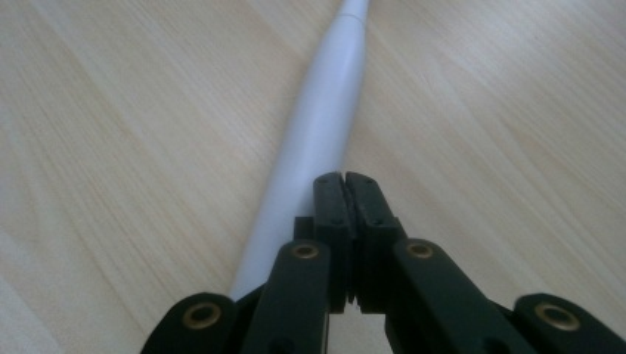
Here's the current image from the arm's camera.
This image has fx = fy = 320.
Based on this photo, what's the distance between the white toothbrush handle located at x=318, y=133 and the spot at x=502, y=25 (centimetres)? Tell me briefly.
Around 15.8 cm.
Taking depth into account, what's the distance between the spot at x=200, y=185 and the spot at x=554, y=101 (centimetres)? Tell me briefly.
19.4 cm or so.
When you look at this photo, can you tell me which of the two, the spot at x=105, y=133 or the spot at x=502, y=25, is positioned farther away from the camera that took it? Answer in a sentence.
The spot at x=502, y=25 is more distant.
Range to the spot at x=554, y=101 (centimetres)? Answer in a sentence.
It's about 18.0 cm away.
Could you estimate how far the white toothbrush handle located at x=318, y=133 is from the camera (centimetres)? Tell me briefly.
Roughly 11.2 cm.
